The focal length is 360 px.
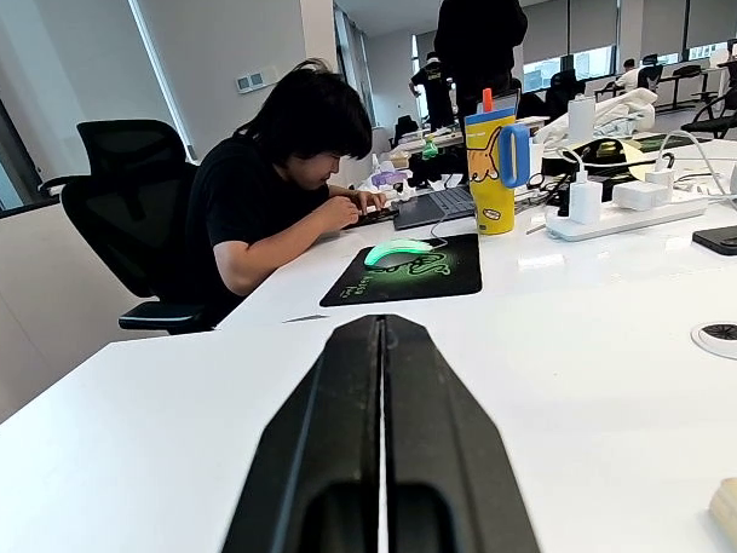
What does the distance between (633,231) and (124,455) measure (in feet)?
2.333

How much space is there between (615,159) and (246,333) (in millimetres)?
932

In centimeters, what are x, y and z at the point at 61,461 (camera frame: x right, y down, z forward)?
(-28.1, 16.9, 32.9)

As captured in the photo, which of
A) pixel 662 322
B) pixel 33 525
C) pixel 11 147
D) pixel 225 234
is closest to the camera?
pixel 33 525

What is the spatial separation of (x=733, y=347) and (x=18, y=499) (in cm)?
60.0

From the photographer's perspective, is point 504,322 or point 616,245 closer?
point 504,322

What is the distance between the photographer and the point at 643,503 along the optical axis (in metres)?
0.193

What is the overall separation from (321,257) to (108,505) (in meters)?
0.575

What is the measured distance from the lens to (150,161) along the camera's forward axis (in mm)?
1157

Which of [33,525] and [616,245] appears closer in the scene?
[33,525]

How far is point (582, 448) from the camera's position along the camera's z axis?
0.234m

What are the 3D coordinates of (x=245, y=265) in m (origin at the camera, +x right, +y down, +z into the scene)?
(-0.253, -0.021, 0.760)

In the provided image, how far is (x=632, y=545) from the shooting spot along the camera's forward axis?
17.6 centimetres

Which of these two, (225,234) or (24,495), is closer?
(24,495)

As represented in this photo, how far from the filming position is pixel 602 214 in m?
0.588

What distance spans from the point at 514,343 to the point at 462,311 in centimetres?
9.2

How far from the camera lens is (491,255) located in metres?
0.601

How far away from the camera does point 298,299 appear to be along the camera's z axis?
59.6cm

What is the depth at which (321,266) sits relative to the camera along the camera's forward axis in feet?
2.399

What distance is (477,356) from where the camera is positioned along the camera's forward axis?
35.2cm

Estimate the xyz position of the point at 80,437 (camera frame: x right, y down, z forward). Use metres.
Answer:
(-0.285, 0.159, 0.359)

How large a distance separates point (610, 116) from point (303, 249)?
1.299m

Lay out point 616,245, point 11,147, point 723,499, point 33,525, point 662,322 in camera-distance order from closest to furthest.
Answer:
point 723,499 → point 33,525 → point 662,322 → point 616,245 → point 11,147
